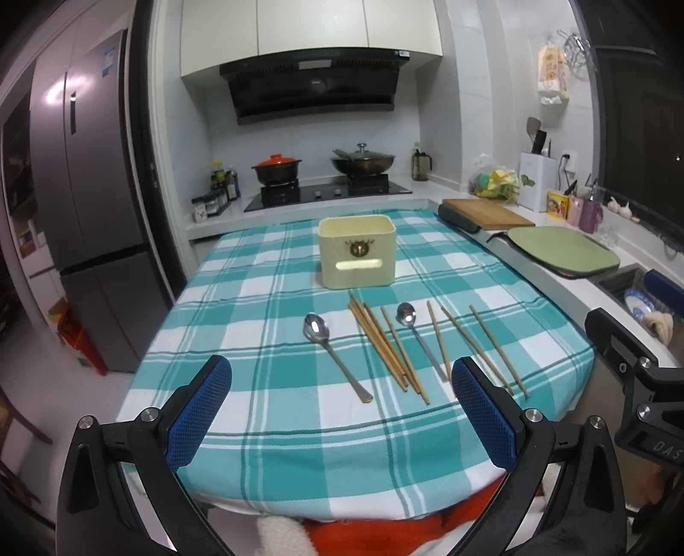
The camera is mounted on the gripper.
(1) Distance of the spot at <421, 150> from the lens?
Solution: Close to 141.3 cm.
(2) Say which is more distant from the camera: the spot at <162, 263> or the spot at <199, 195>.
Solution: Probably the spot at <199, 195>.
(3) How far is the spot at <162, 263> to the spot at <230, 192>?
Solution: Looks like 58.6 cm.
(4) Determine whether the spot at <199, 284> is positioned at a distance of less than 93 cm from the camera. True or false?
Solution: true
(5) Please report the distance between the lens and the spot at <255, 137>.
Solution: It's about 129.7 cm away.
